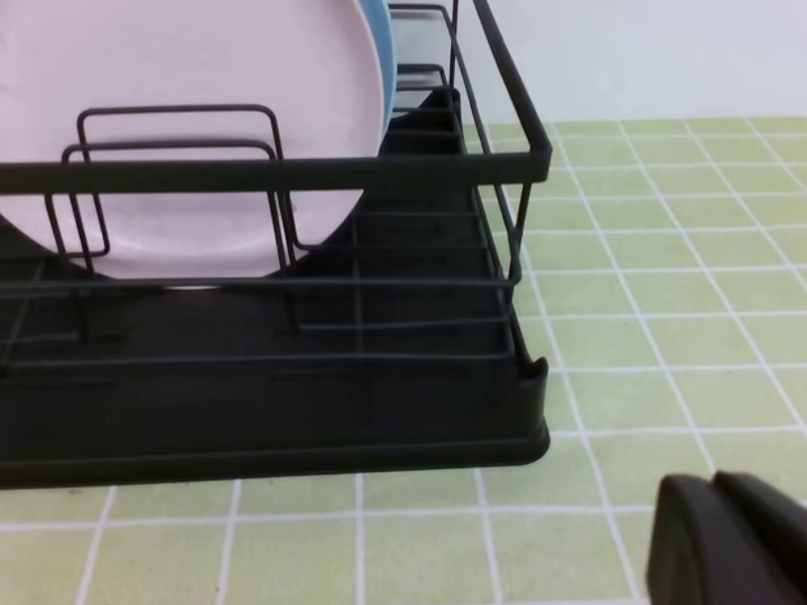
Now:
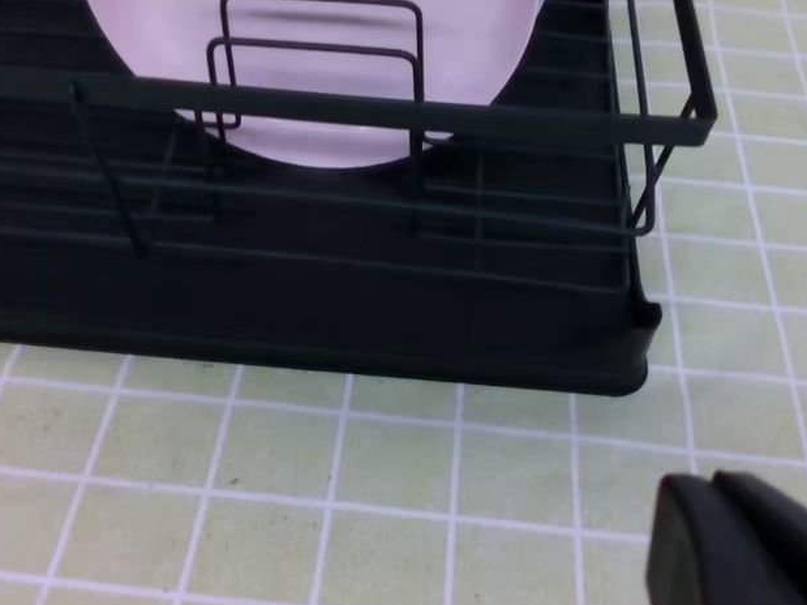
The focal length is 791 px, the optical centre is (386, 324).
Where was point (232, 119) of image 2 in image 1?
[99, 243]
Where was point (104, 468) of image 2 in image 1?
out of view
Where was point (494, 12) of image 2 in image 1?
[345, 117]
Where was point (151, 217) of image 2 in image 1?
[14, 346]
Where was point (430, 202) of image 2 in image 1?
[311, 305]
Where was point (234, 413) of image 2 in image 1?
[105, 536]
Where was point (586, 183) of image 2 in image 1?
[462, 275]
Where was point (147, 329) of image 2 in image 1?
[6, 457]
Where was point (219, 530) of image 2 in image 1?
out of view
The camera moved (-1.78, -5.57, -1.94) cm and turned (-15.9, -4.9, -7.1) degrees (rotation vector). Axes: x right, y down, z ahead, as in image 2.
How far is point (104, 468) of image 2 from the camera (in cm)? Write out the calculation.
Match in image 1: out of view, so can't triangulate
Depth ≈ 31.7 cm
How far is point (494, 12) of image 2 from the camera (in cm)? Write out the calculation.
Match in image 1: (345, 117)
Lens distortion: small
Corrected for the turn = (345, 117) rotated by (15.9, 4.9, 7.1) degrees = (456, -143)
Parallax in y = -143 - 12 = -155 px
Pixels from centre = -143 - 324 = -467 px
Depth = (focal length * move down - pixels from centre * move ahead) / parallax = (791 * (-5.57) - (-467) * (-1.94)) / (-155) = (-4405.87 - 905.98) / (-155) = -5311.85 / (-155) = 34.3 cm
